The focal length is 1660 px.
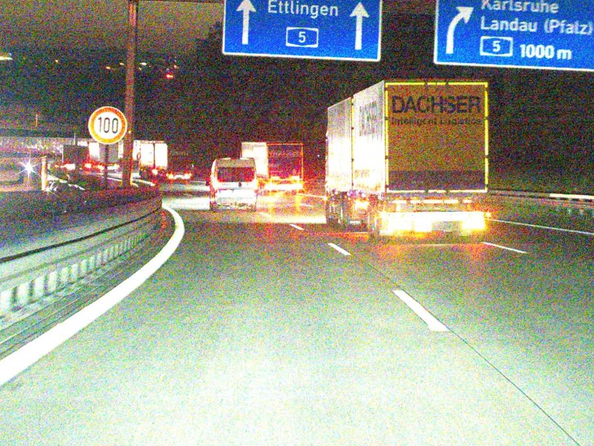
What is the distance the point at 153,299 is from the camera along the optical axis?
71.5 ft

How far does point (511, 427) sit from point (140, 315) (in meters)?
9.27

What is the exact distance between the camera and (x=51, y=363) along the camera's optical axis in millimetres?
14216

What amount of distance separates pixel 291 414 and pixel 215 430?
759mm

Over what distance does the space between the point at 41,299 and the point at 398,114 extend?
19840 millimetres

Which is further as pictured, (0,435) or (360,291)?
(360,291)

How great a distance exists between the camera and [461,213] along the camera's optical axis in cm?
3910

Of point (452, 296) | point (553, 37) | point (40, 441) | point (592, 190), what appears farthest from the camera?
point (592, 190)

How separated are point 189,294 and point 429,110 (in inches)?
676

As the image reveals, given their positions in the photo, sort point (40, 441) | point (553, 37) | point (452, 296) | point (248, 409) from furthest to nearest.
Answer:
point (553, 37), point (452, 296), point (248, 409), point (40, 441)

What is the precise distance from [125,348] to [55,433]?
5.17 metres

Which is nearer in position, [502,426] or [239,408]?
[502,426]

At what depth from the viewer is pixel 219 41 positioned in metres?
54.7

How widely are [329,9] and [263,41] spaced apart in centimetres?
242

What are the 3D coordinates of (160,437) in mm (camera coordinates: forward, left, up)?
(10125, 826, -1296)

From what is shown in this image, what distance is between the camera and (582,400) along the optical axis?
11609mm

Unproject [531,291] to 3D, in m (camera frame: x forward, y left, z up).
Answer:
(22.73, -3.22, -0.94)

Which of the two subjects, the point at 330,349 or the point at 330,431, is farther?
the point at 330,349

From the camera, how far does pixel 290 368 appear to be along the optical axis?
44.8ft

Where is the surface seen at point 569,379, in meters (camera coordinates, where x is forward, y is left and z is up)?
(12.74, -2.09, -1.19)

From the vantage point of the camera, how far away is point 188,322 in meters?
18.2

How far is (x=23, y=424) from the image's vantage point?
10.5 m

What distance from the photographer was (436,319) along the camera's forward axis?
60.3ft
